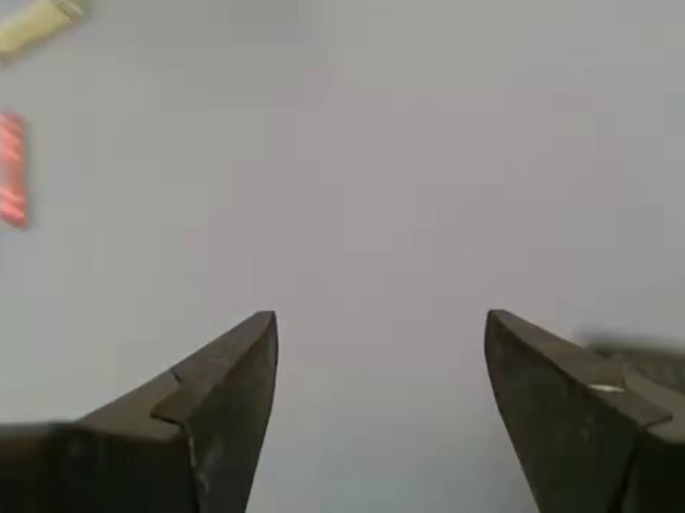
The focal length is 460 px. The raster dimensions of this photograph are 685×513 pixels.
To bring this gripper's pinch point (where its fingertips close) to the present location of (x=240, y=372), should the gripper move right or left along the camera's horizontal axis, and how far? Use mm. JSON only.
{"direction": "left", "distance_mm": 28}

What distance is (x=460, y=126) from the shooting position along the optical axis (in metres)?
0.278

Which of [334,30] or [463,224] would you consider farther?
[334,30]

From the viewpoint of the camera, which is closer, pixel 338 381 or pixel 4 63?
pixel 338 381

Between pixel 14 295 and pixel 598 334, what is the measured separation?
31.5cm

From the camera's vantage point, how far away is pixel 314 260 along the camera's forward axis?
254 mm

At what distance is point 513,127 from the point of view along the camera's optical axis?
27.3cm

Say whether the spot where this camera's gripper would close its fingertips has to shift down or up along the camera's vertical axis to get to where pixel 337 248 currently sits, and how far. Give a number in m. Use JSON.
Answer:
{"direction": "up", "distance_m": 0.022}

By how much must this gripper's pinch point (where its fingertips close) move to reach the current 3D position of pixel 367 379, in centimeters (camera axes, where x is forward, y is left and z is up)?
(11.7, -0.1, -4.2)

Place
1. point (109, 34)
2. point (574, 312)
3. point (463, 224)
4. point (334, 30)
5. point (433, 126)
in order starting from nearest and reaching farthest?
point (574, 312) → point (463, 224) → point (433, 126) → point (334, 30) → point (109, 34)

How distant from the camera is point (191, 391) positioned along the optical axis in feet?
0.220

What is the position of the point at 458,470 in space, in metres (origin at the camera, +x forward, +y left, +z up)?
(0.205, -0.052, -0.095)

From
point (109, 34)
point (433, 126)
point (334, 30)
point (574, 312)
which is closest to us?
point (574, 312)

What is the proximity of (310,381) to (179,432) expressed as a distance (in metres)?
0.176

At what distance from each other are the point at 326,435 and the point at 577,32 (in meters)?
0.289

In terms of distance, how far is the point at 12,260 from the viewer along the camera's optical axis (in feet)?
0.910

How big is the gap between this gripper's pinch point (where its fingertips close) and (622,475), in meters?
0.055

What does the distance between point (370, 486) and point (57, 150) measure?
0.931 ft

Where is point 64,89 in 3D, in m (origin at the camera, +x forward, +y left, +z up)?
(0.329, 0.197, 0.119)

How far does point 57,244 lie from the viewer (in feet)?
0.910

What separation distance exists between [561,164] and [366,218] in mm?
114

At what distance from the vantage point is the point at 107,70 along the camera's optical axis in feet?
1.086

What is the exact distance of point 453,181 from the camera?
26.3cm

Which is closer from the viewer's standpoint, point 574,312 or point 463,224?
point 574,312

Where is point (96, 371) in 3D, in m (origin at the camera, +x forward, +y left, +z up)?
(0.244, 0.129, -0.060)

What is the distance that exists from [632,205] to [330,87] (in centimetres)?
19.0

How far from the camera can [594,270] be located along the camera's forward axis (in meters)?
0.234
